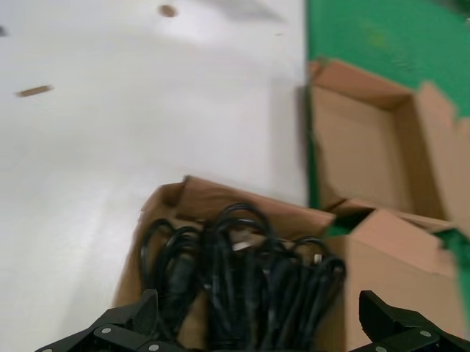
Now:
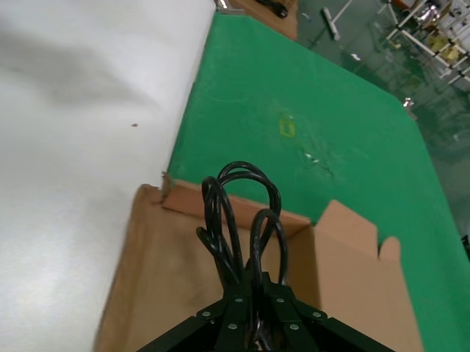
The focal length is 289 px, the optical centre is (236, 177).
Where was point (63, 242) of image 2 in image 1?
[264, 99]
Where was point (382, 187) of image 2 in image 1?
[454, 87]
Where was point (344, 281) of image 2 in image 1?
[436, 135]
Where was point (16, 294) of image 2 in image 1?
[251, 122]
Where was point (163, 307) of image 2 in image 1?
[327, 138]
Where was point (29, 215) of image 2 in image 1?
[242, 84]
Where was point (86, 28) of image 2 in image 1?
out of view
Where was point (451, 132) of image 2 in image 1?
out of view
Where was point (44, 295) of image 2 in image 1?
[264, 125]
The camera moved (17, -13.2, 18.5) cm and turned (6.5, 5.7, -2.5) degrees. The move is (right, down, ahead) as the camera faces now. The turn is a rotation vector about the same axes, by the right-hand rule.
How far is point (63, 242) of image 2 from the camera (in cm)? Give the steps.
Match in image 1: (264, 99)
Lens distortion: small
With the camera's turn undone = (264, 99) rotated by (-6.5, -5.7, 2.5) degrees = (237, 134)
Disparity in x = 237 - 63 = 174 px
Pixels from centre = 237 - 236 = 1 px
Depth = (focal length × move right - pixels from centre × move ahead) / disparity = (289 × 17 - 1 × 18.5) / 174 = (4913 - 18.5) / 174 = 4894.5 / 174 = 28.1 cm
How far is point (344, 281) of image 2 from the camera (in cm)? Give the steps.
Match in image 1: (436, 135)
Lens distortion: small
With the camera's turn undone = (436, 135) rotated by (-6.5, -5.7, 2.5) degrees = (396, 177)
Disparity in y = 177 - 281 = -104 px
Pixels from centre = 177 - 177 = 0 px
Depth = (focal length × move down - pixels from centre × move ahead) / disparity = (289 × (-13.2) - 0 × 18.5) / (-104) = (-3814.8 - 0) / (-104) = -3814.8 / (-104) = 36.7 cm
